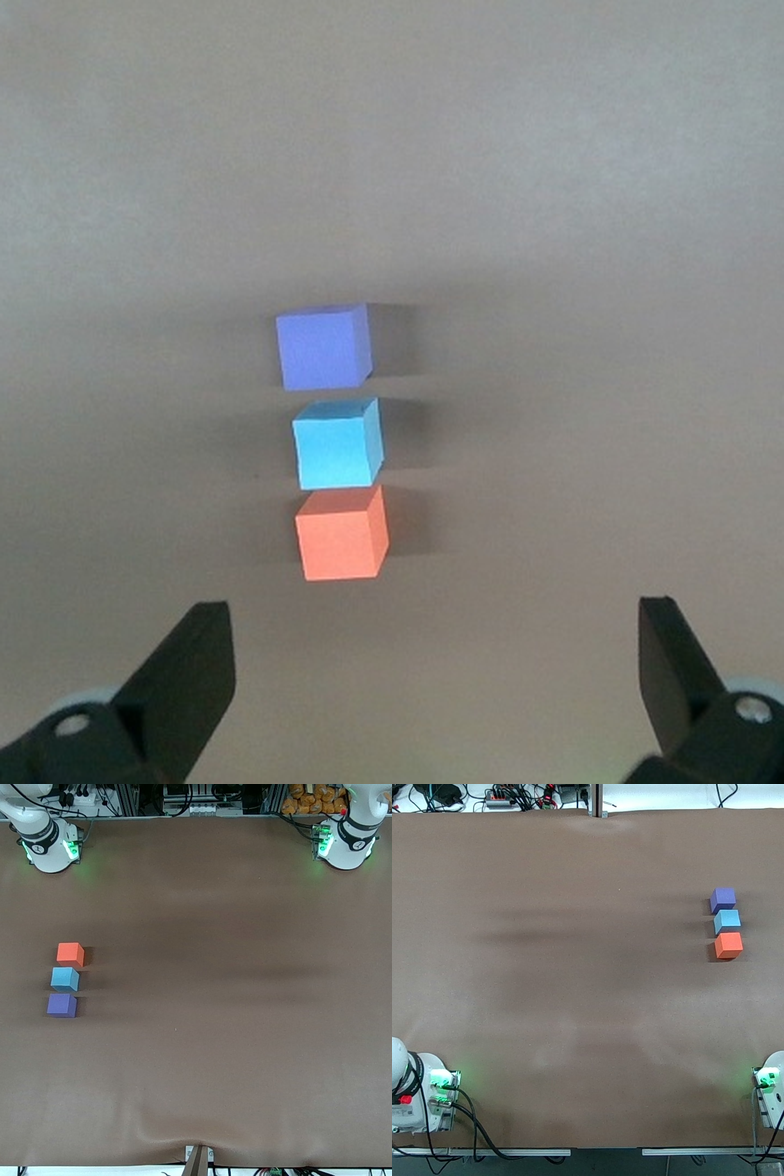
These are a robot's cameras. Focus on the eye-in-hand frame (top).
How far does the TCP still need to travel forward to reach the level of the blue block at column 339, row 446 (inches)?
15.4 in
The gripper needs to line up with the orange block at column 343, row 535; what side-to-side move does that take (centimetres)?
Left: 10.2 cm
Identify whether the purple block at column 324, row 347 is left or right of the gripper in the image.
Left
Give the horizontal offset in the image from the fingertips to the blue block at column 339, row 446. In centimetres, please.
Left: 10.0 cm
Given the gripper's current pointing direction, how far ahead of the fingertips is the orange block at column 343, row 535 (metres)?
0.400 m
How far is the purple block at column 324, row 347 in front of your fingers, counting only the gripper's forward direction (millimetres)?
385 mm
